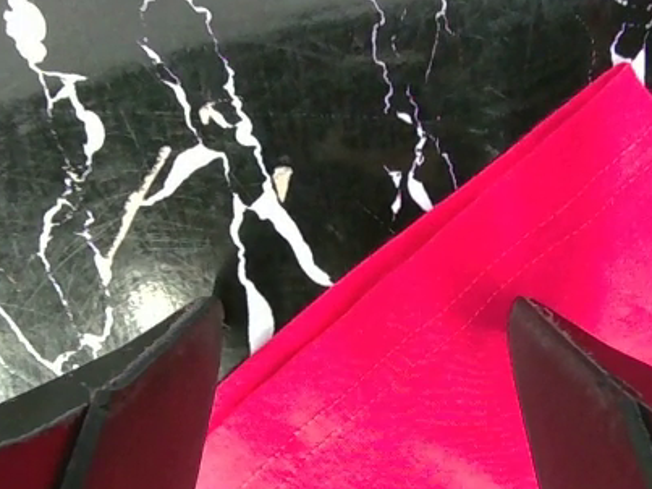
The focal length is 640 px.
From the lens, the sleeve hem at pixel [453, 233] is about 14.6 centimeters away.
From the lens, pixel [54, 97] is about 14.8 centimeters away.
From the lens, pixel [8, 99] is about 14.8 centimeters away.
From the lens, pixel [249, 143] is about 14.7 centimeters away.
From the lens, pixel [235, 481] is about 16.4 centimeters away.
